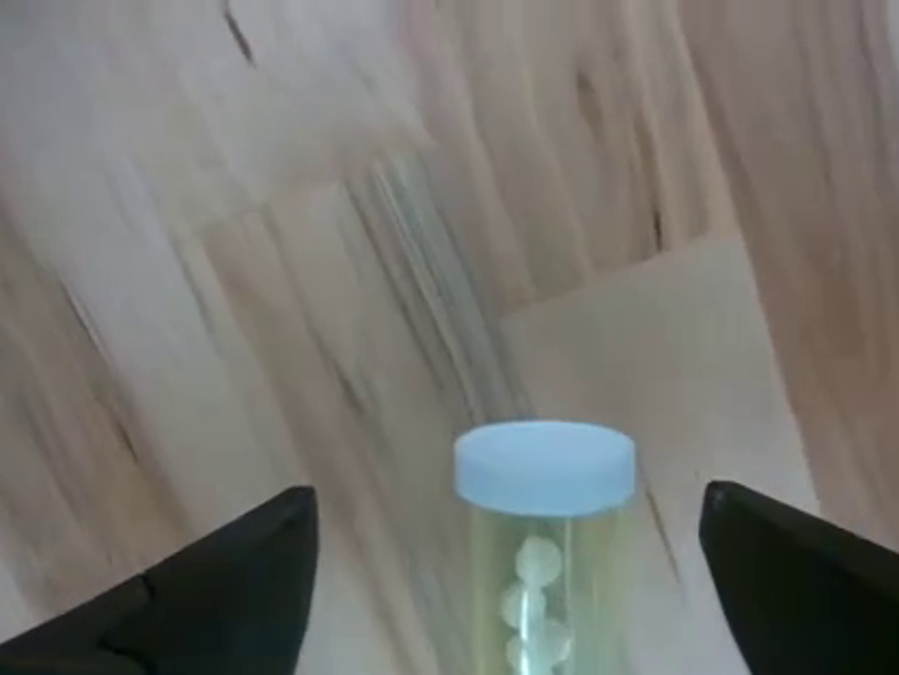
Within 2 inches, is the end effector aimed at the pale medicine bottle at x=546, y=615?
yes
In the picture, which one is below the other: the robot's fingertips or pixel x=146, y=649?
pixel x=146, y=649
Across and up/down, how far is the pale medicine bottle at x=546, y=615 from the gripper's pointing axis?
0.3 inches right, then 1.0 inches down
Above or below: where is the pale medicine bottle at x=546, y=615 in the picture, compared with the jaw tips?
below
